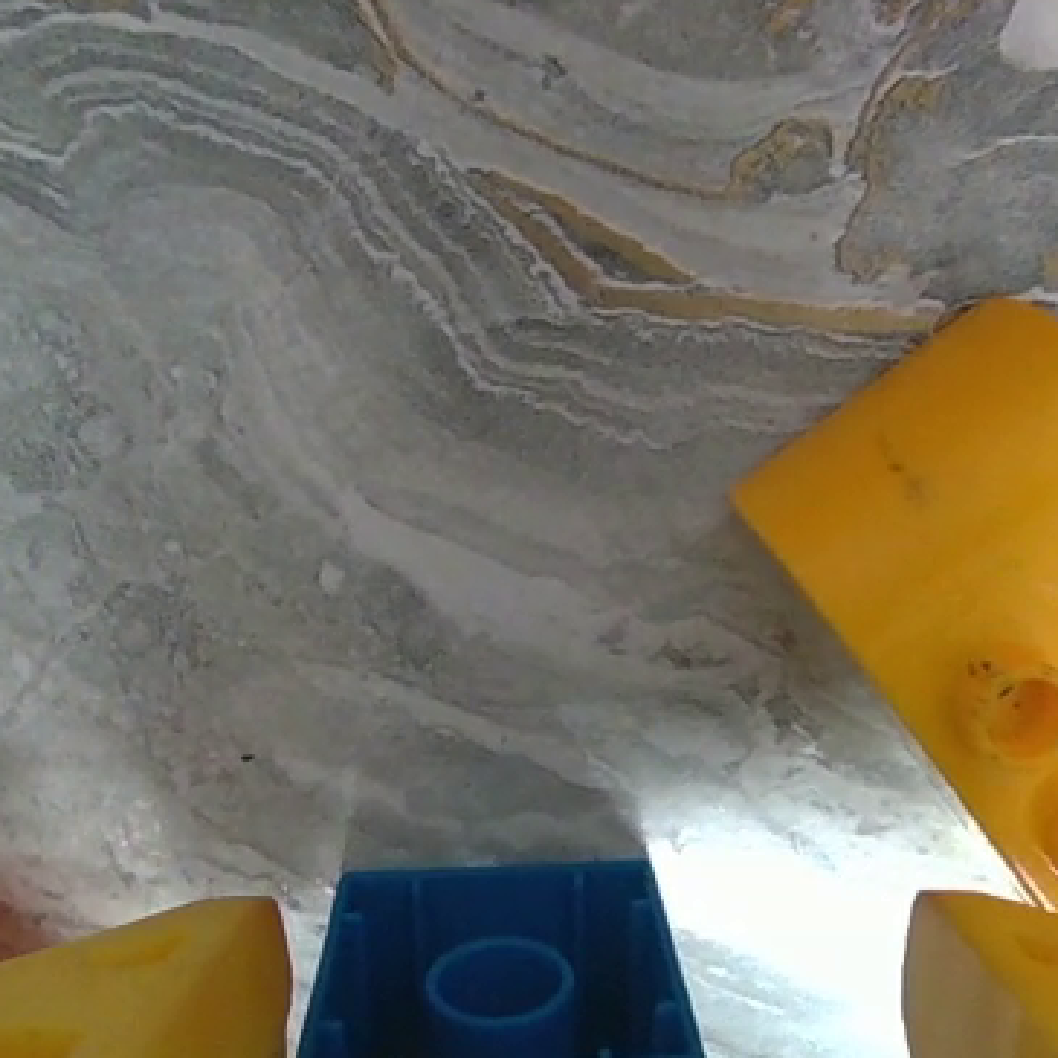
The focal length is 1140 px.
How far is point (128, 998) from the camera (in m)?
0.072
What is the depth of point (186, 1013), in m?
0.073
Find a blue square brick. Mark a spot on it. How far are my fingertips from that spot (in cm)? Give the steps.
Where the fingertips would meet: pixel (592, 960), depth: about 9.3 cm
Blue square brick: pixel (500, 1050), depth: about 8.8 cm
Ahead = object depth - fingertip depth = 8.8 - 9.3 = -0.5 cm
Right of the fingertips: about -0.7 cm
Down from the fingertips: about 0.5 cm
Total distance = sqrt(ahead^2 + right^2 + down^2) = sqrt((-0.5)^2 + (-0.7)^2 + 0.5^2) = 1.0 cm
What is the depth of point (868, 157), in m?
0.103
